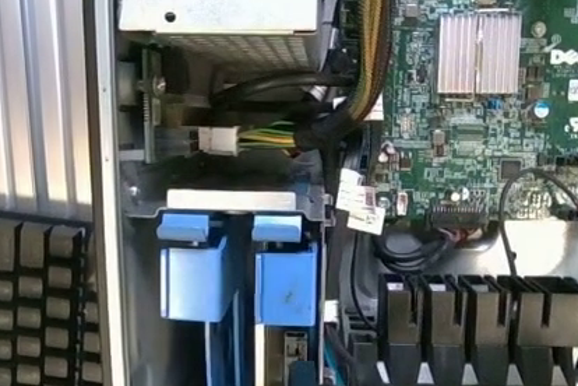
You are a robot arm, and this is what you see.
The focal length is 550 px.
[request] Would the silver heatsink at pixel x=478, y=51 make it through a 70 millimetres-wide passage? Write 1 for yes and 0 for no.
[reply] 1
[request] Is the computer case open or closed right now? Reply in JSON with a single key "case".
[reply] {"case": "open"}
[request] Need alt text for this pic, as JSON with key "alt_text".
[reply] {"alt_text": "Inside of a computer with a green circuit board, a silver heatsink, bundled cables and two blue plastic drive holders"}
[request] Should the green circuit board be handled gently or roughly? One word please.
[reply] Gently
